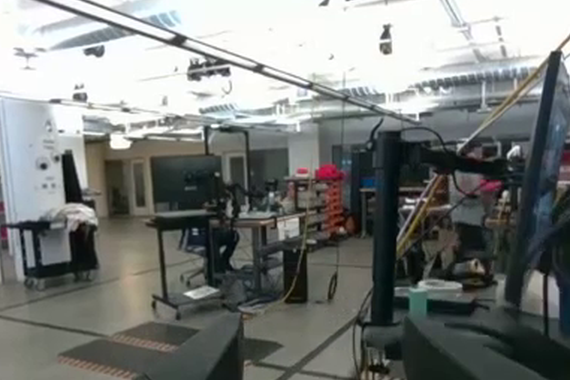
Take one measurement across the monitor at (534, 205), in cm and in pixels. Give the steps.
Physical size ≈ 47.3 cm
Edge pixels: (515, 307), (563, 63)
Apparent size = √((563 − 515)² + (307 − 63)²) = 249 px
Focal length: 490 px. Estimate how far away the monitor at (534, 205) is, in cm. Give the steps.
Depth = focal length × physical size / apparent size = 490 × 47.3 / 249 = 93.1 cm
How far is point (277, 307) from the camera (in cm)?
447.1
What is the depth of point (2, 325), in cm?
424.4
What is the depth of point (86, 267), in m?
5.753
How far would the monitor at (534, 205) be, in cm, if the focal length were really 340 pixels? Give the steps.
Depth = focal length × physical size / apparent size = 340 × 47.3 / 249 = 64.6 cm
